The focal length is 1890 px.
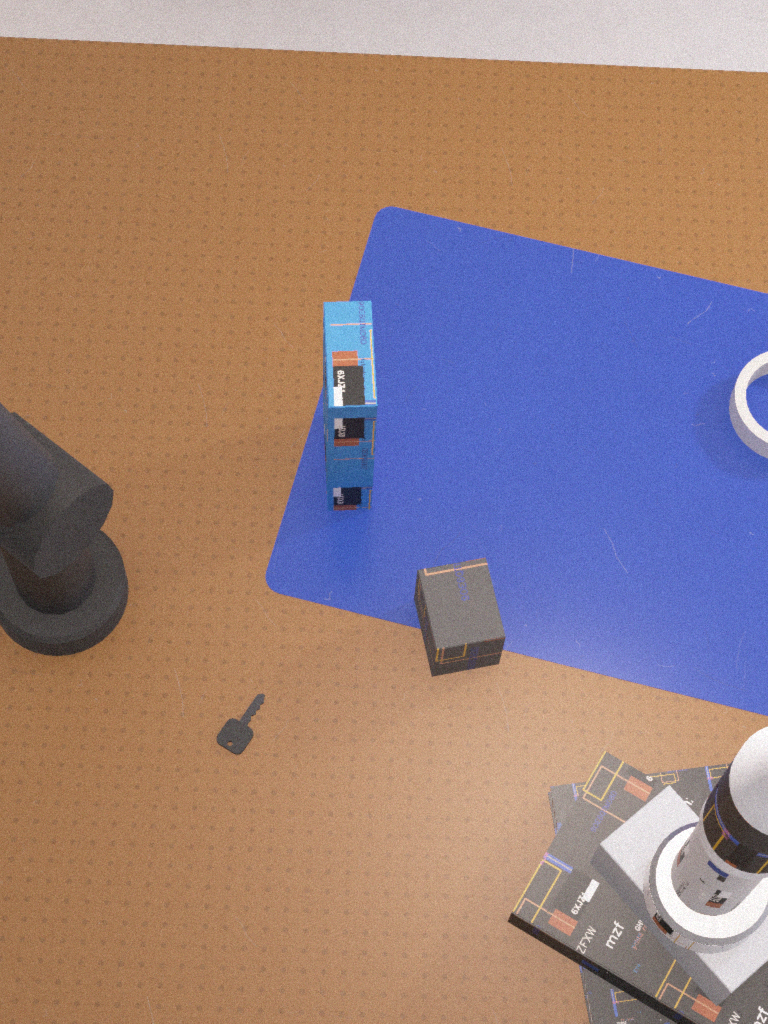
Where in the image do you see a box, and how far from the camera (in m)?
(459, 617), 1.428 m

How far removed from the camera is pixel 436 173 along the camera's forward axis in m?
1.667

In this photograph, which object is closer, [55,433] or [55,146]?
[55,433]

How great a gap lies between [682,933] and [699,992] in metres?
0.093

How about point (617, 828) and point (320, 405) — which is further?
point (320, 405)

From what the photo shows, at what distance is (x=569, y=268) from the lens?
5.347 feet

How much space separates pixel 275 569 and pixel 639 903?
394mm

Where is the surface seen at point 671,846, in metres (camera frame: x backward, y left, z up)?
(-1.282, -0.195, -0.227)

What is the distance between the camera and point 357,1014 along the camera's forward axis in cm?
136.5

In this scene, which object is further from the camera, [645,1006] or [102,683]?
[102,683]

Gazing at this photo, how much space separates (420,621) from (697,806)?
0.847ft

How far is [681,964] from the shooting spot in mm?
1334

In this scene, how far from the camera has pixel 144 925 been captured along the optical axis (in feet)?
4.550

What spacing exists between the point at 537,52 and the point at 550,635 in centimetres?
121.3

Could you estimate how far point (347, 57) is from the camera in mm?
1716

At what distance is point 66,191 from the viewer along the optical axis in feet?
5.406

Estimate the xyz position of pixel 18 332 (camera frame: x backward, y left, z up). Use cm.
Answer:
(-158.9, 30.8, 15.1)

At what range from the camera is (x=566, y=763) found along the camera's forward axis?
144.8 cm
